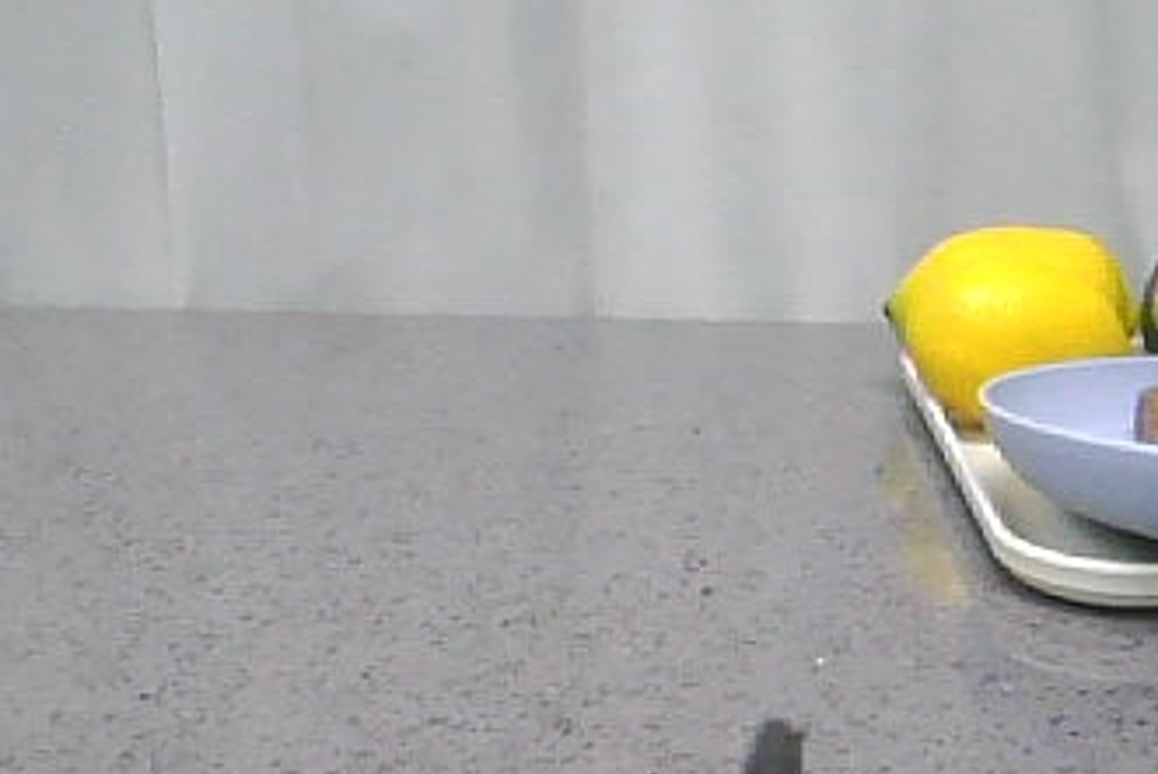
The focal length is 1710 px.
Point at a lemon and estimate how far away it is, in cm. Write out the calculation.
Position in the image: (1002, 299)
Edges: (910, 357), (1115, 257)
Span in pixels = √((1115 − 910)² + (357 − 257)²) = 228 px
Real span ≈ 8.3 cm
Distance = focal length × real span ÷ span in pixels = 1710 × 8.3 ÷ 228 = 62.3 cm
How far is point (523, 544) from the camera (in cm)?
49.3
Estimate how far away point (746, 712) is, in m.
0.39
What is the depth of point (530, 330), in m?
0.75
